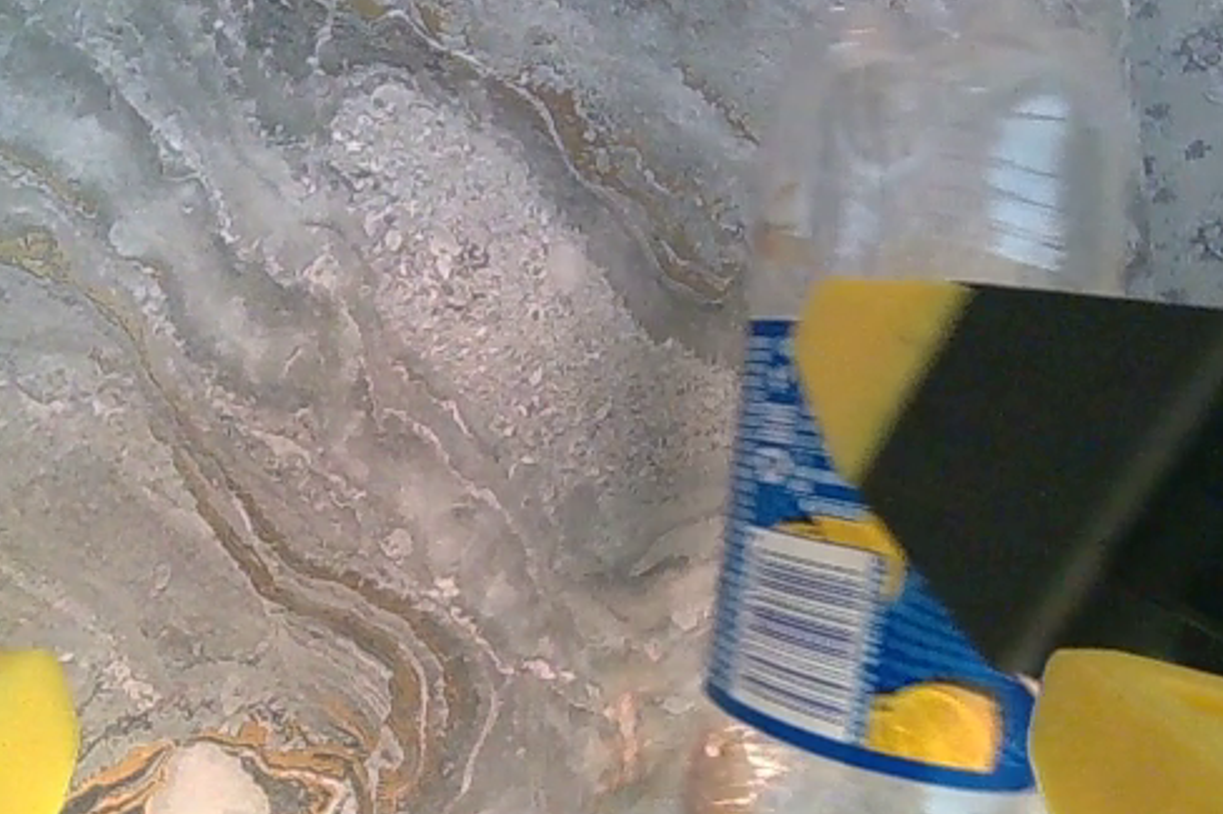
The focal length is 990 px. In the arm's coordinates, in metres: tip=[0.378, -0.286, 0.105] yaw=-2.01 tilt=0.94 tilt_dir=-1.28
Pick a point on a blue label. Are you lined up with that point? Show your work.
Blue label: at (825, 612)
Where the gripper would land, going straight down: (161, 610)
Offset right in the picture ≈ 0.093 m
Offset up in the picture ≈ -0.004 m
Picture right, in the arm's axes = (cos(yaw), sin(yaw)) = (cos(-2.01), sin(-2.01)) = (-0.425, -0.905)
Picture up, in the arm's axes = (-sin(yaw), cos(yaw)) = (0.905, -0.425)
Move = offset right * picture right + offset up * picture up = 0.093 * (-0.425, -0.905) + (-0.004) * (0.905, -0.425) = (-0.043, -0.082) m
Goal = tip + move = (0.378, -0.286) + (-0.043, -0.082) = (0.335, -0.368) m
Distance to move = sqrt((-0.043)^2 + (-0.082)^2) = 0.093 m
Lined up (within 0.02 m)? 0.093 >= 0.02, so no
